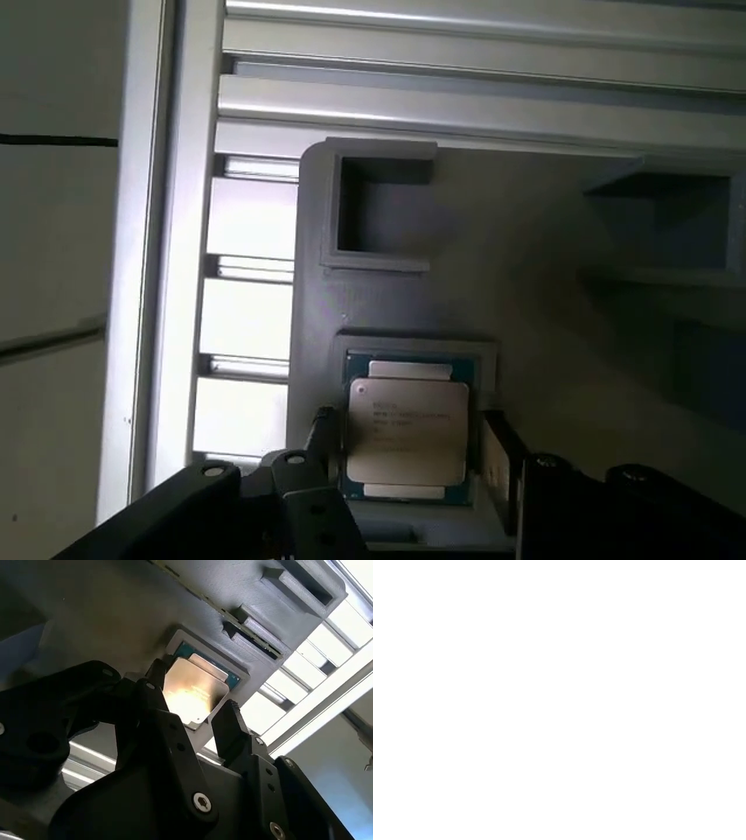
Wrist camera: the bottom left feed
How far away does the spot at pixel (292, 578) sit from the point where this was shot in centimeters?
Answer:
around 11 cm
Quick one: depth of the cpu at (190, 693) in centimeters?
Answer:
around 15 cm
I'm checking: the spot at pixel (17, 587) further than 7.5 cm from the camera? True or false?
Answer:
true
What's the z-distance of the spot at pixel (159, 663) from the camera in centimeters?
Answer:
around 14 cm
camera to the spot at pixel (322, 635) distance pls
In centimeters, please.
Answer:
around 16 cm
